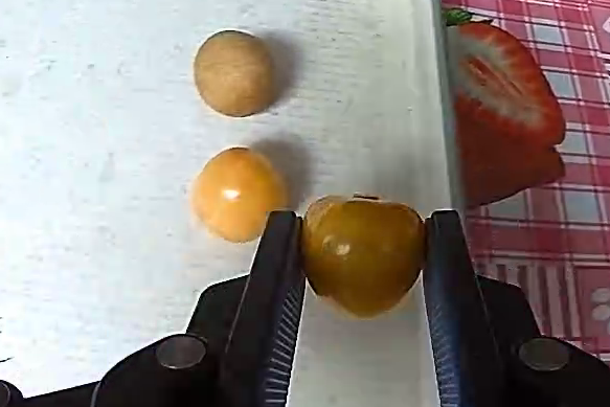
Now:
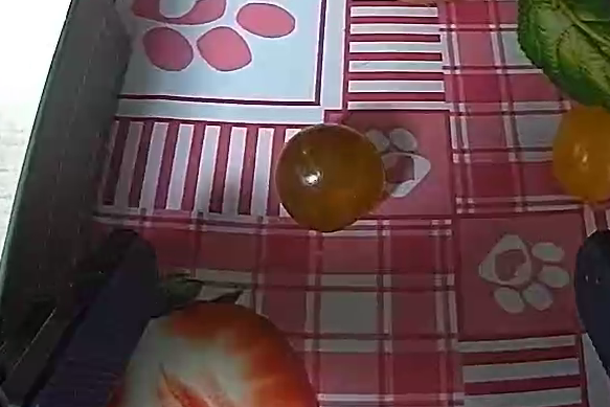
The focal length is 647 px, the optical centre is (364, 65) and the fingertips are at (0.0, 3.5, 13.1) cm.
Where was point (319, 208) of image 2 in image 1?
out of view
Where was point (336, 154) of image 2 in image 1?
out of view
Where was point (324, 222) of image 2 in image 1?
out of view
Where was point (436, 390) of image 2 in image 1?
[595, 71]
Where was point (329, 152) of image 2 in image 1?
out of view
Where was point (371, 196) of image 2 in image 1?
out of view
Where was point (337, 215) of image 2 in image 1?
out of view
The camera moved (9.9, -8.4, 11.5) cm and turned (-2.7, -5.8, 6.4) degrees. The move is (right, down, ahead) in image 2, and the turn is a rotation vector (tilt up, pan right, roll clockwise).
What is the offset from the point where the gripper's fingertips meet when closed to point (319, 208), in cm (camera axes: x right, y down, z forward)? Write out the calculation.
Match in image 1: out of view, so can't triangulate
Depth by eye ~ 12.6 cm
Right of the camera = (x - centre x) * depth / focal length = (319 - 364) * 12.6 / 647 = -0.9 cm
Down from the camera = (y - centre y) * depth / focal length = (208 - 65) * 12.6 / 647 = 2.8 cm
Offset = (right, down, depth) - fingertips = (-0.9, 2.8, 12.6) - (0.0, 3.5, 13.1) = (-0.9, -0.7, -0.5) cm
Between the fingers? yes
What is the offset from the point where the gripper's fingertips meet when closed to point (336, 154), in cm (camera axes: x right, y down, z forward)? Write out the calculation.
Match in image 1: out of view, so can't triangulate
Depth by eye ~ 12.8 cm
Right of the camera = (x - centre x) * depth / focal length = (336 - 364) * 12.8 / 647 = -0.6 cm
Down from the camera = (y - centre y) * depth / focal length = (154 - 65) * 12.8 / 647 = 1.8 cm
Offset = (right, down, depth) - fingertips = (-0.6, 1.8, 12.8) - (0.0, 3.5, 13.1) = (-0.6, -1.7, -0.3) cm
Between the fingers? maybe
